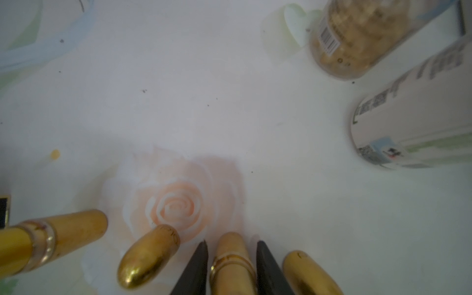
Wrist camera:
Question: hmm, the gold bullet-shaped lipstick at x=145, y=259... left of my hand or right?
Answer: Left.

